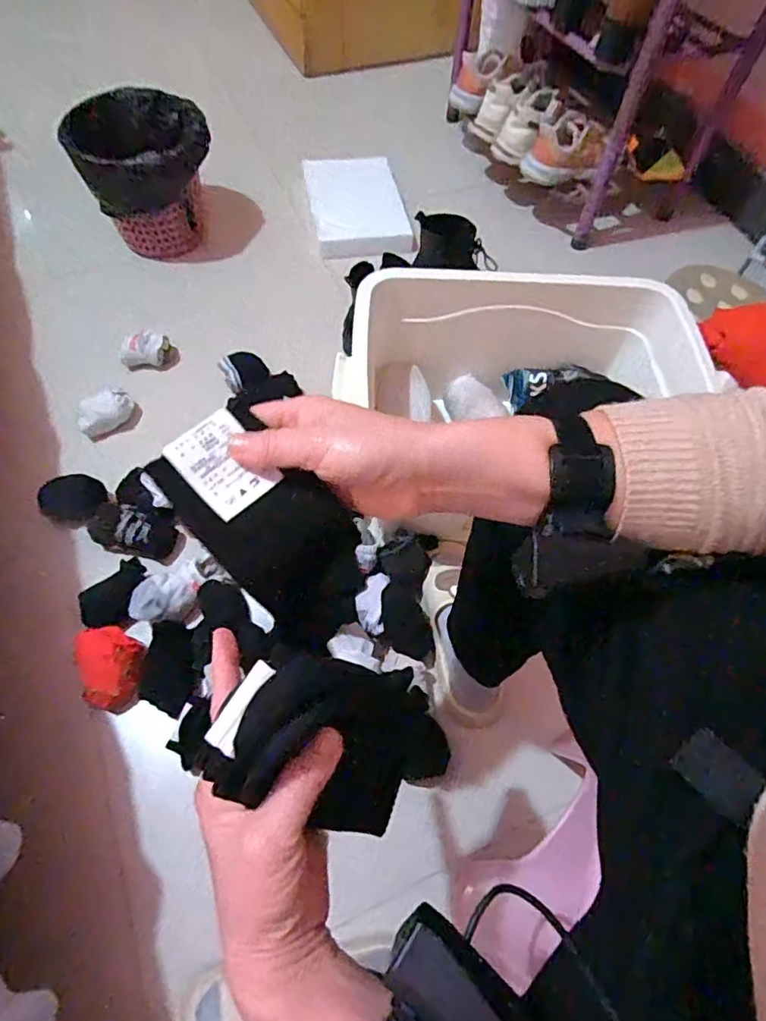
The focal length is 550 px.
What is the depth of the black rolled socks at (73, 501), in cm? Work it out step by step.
Opposite edges: (37, 501), (110, 501)
Physical size ≈ 11.3 cm
Size in pixels = 110 − 37 = 73 px
Distance from the camera = focal length × physical size / size in pixels = 550 × 11.3 / 73 = 85.1 cm
